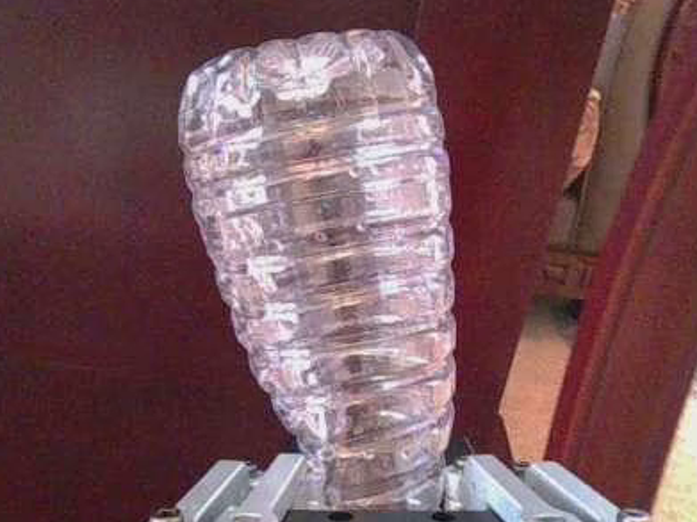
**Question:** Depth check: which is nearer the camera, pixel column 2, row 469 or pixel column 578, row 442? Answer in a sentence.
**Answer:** Pixel column 578, row 442 sits closer.

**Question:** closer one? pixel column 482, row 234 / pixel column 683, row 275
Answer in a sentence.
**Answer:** Pixel column 683, row 275 is closer to the camera.

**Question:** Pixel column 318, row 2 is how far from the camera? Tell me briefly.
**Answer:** 0.684 m or so.

